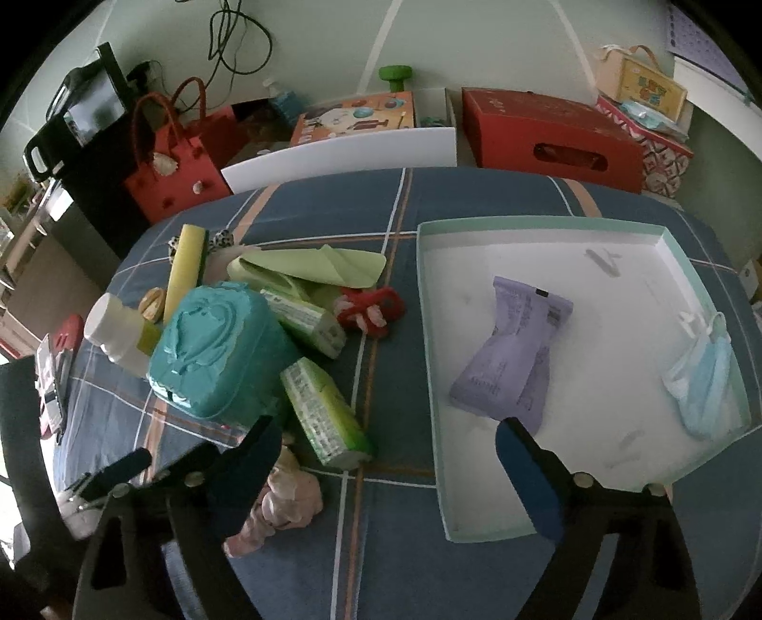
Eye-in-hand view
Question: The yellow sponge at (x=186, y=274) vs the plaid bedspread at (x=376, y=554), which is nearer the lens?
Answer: plaid bedspread

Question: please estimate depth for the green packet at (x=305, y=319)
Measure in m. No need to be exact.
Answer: 0.19

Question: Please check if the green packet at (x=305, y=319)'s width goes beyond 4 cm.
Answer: No.

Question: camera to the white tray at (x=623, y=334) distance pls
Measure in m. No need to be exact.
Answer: 0.18

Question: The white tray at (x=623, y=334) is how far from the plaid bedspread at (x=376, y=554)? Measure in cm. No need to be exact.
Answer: 25

